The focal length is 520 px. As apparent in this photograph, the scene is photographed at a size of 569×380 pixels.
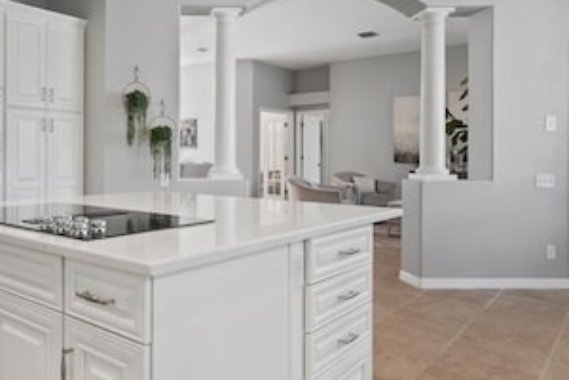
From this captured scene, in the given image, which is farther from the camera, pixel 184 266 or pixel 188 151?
pixel 188 151

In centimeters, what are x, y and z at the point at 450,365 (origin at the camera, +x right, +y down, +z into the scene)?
(80, 90, 308)

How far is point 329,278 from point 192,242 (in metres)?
0.63

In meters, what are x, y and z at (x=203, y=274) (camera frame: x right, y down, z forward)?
(-0.21, 0.20, 1.27)

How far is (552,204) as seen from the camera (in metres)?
4.90

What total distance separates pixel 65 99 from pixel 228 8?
1.54 metres

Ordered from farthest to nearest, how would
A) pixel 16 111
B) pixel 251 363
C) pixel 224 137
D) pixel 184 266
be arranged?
pixel 224 137
pixel 16 111
pixel 251 363
pixel 184 266

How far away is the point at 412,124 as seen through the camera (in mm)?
8968

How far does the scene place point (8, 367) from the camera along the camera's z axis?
139cm

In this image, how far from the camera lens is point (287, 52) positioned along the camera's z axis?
860cm

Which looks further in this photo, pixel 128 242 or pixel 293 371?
pixel 293 371

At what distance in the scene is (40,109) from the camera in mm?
3683

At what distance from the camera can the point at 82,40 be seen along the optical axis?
4013 millimetres

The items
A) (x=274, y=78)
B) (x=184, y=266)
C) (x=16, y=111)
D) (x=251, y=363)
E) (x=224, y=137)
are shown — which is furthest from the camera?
(x=274, y=78)

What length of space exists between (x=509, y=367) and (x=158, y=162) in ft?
8.57

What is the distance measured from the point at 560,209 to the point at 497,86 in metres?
1.12

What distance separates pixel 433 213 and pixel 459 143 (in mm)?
3452

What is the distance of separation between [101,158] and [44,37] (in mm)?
1061

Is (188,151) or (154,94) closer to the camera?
(154,94)

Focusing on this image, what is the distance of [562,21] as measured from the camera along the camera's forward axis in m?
4.82

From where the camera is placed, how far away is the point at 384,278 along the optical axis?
507 cm

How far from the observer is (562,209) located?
16.1 feet

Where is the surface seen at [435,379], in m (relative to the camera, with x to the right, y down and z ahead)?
(0.68, 0.91, 2.89)
